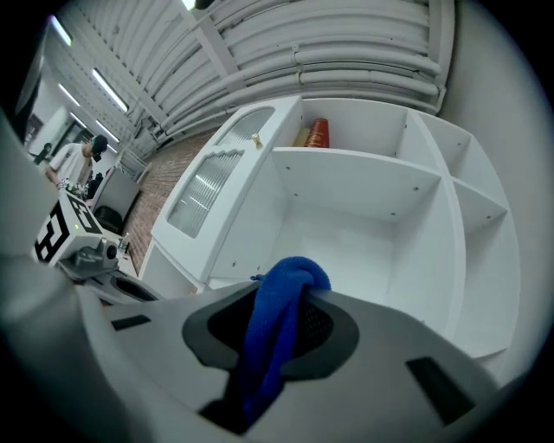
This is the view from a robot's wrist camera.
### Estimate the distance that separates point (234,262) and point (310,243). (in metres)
0.254 m.

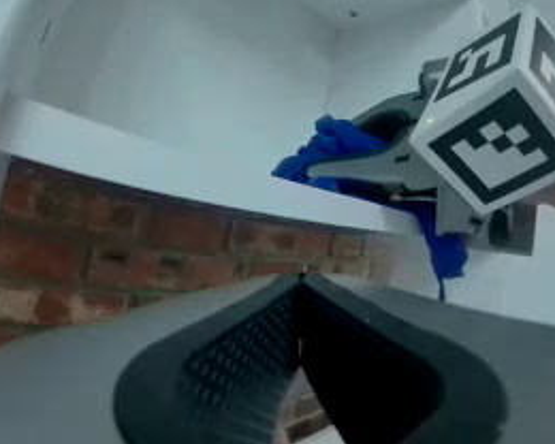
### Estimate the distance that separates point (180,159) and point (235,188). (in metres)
0.025 m.

